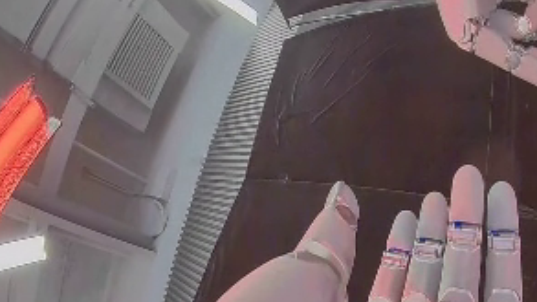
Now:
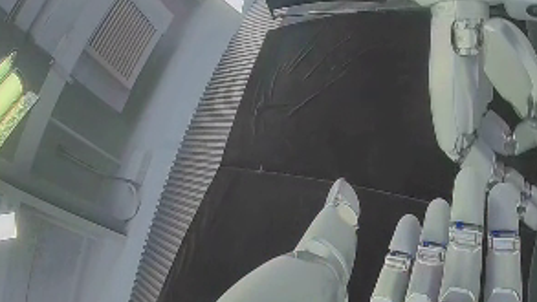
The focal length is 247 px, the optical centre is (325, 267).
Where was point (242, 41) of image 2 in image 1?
[260, 52]
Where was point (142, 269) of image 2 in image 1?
[171, 284]
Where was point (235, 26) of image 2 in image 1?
[251, 38]
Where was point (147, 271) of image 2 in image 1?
[177, 286]
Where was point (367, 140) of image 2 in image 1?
[394, 142]
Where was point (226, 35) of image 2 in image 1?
[243, 48]
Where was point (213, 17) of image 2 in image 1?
[229, 31]
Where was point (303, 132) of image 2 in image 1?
[328, 139]
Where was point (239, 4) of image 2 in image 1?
[253, 16]
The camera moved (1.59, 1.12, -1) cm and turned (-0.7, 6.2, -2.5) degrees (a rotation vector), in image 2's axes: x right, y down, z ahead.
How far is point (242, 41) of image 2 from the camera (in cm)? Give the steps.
In image 1: (260, 52)
Lens distortion: too large to triangulate
Depth by eye ≈ 130.4 cm
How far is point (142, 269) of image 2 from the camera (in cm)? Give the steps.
In image 1: (171, 284)
Lens distortion: too large to triangulate
Depth by eye ≈ 125.4 cm
